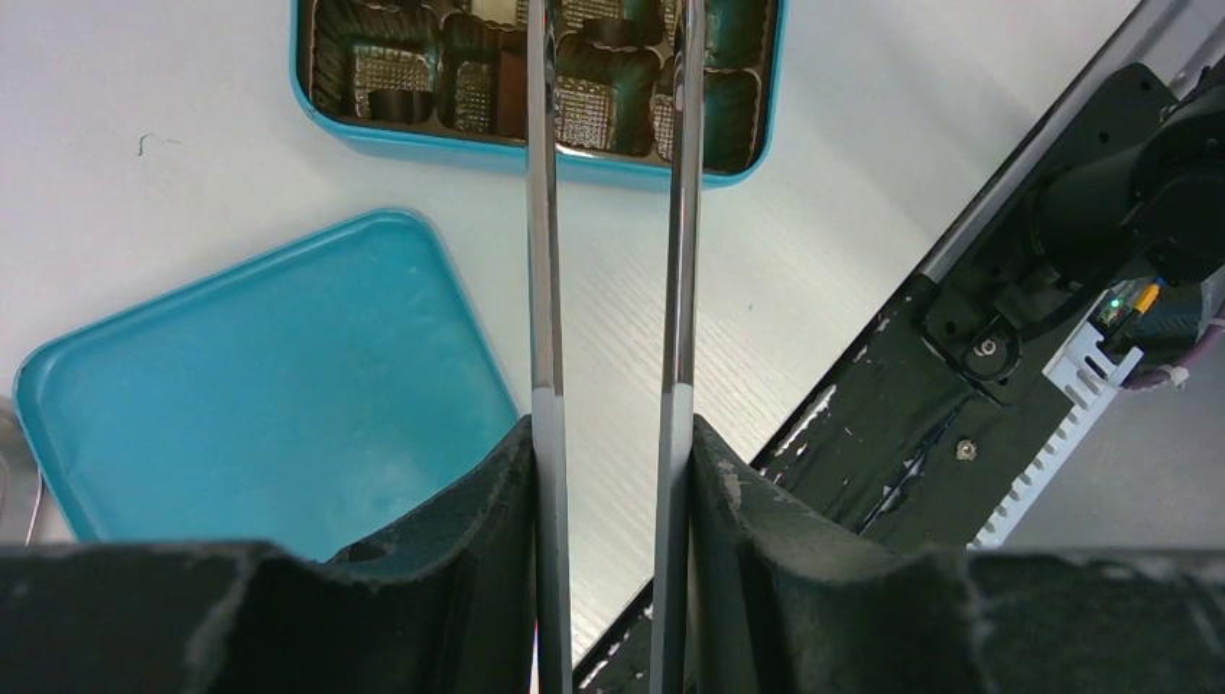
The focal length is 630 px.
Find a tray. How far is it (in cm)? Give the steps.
Position in the image: (269, 408)
Endpoints: (59, 502), (478, 331)
Span in the image = √((478 − 59)² + (502 − 331)²) = 453 px
True span ≈ 18.9 cm
Depth = focal length × true span / span in the image = 630 × 18.9 / 453 = 26.3 cm
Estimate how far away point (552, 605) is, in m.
0.119
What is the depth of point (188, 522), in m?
0.272
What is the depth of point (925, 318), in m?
0.321
